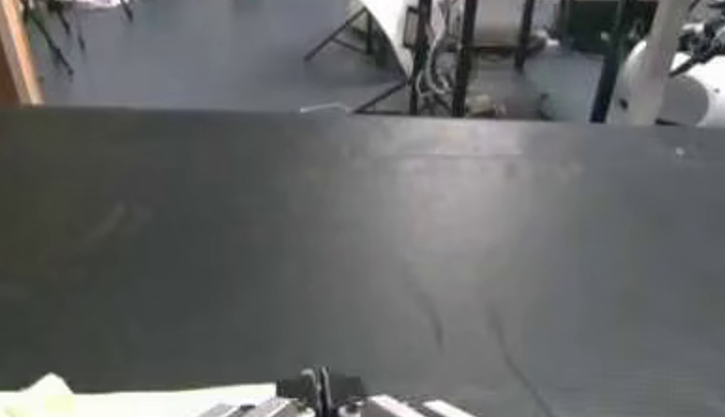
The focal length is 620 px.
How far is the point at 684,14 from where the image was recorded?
1.43 meters

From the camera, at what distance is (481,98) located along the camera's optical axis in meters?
2.72

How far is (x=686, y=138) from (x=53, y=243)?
438mm

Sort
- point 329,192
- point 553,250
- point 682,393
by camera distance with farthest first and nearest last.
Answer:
point 329,192 > point 553,250 > point 682,393

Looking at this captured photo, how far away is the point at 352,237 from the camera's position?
0.35m

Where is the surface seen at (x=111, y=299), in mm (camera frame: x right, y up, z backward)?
(-123, -45, -290)

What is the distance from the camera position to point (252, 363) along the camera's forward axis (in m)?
0.26

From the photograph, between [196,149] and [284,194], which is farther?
[196,149]

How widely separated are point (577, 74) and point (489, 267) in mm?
3039

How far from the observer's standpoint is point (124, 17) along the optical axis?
13.296 ft

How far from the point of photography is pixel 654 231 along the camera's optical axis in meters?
0.36

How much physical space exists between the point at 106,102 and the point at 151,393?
2.77 metres

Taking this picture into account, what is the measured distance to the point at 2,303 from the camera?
0.928ft

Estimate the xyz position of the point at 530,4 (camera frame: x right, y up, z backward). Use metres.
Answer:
(0.800, 0.982, -3.155)

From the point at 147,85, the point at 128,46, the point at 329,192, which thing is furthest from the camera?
the point at 128,46

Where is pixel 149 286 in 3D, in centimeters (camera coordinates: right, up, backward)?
(-10.8, -3.9, -30.1)

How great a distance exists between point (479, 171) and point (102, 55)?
3366mm

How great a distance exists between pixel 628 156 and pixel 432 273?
204mm

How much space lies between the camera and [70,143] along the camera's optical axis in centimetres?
44.1

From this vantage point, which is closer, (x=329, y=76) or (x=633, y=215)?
(x=633, y=215)

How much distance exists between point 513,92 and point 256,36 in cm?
162.1

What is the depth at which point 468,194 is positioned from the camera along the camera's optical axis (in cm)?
39.4

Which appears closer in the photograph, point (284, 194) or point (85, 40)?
point (284, 194)
